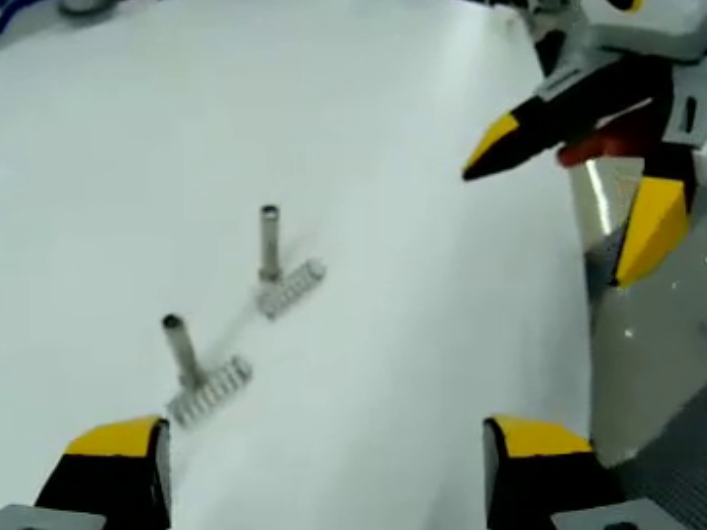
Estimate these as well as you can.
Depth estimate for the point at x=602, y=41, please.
0.186m

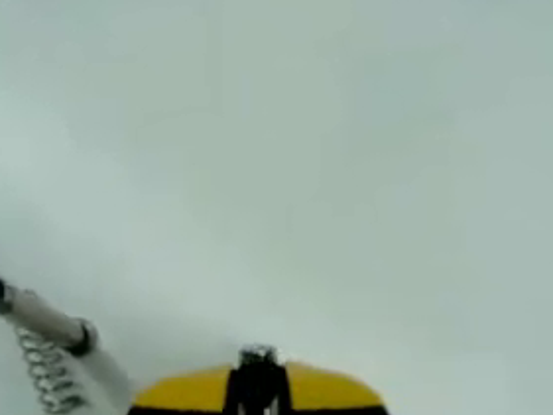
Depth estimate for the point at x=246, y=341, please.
0.151m

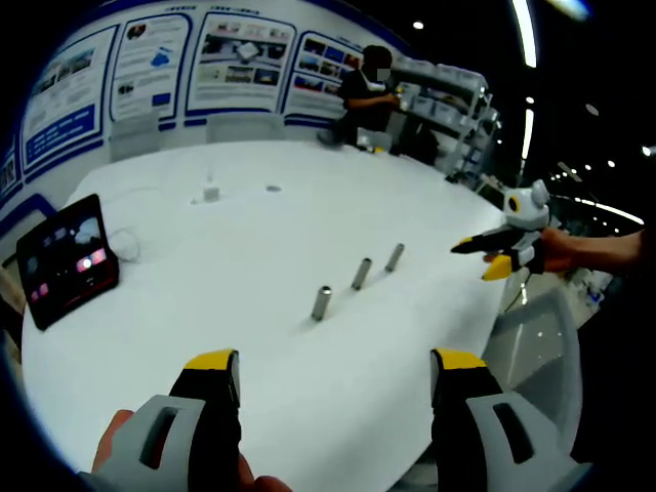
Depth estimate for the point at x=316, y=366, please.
0.226m

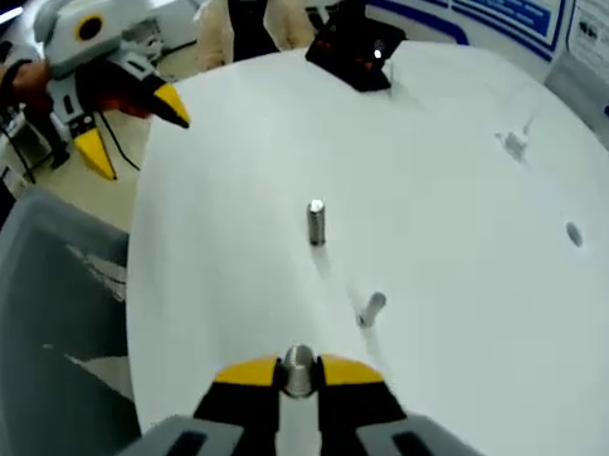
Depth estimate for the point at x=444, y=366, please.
0.186m

